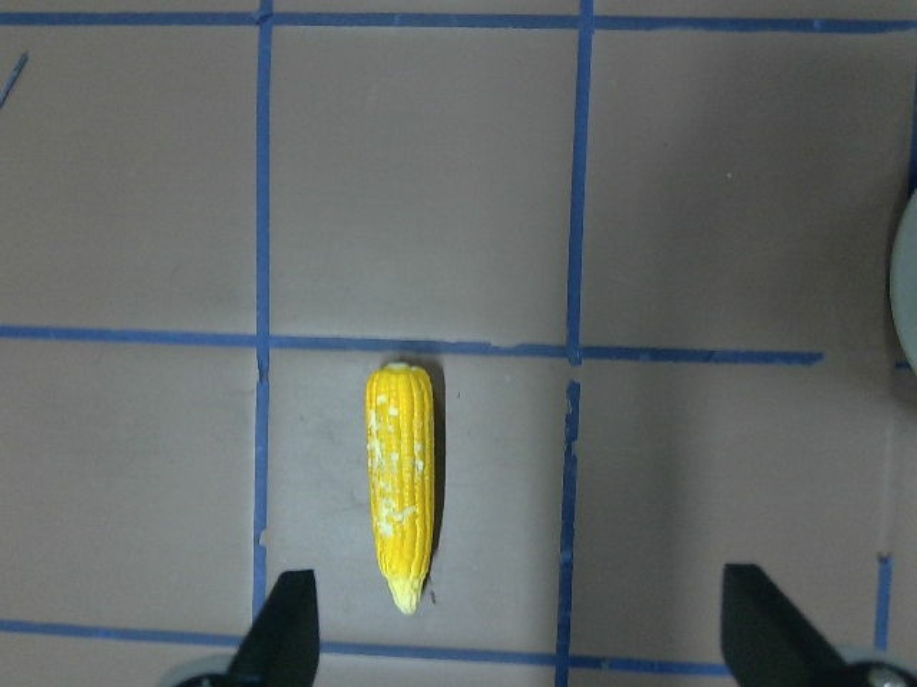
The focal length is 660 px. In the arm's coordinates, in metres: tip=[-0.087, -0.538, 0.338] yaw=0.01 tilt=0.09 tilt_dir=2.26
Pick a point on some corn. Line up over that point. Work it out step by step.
Corn: pixel (399, 390)
Going straight down, the gripper lands at: (504, 403)
Offset right in the picture ~ -0.074 m
Offset up in the picture ~ 0.015 m
Picture right, in the arm's axes = (cos(yaw), sin(yaw)) = (cos(0.01), sin(0.01)) = (1.000, 0.010)
Picture up, in the arm's axes = (-sin(yaw), cos(yaw)) = (-0.010, 1.000)
Move = offset right * picture right + offset up * picture up = -0.074 * (1.000, 0.010) + 0.015 * (-0.010, 1.000) = (-0.074, 0.014) m
Goal = tip + move = (-0.087, -0.538) + (-0.074, 0.014) = (-0.161, -0.524) m
Length of the move = sqrt((-0.074)**2 + 0.014**2) = 0.075 m
Lined up before moving (within 0.02 m)? 0.075 >= 0.02, so no
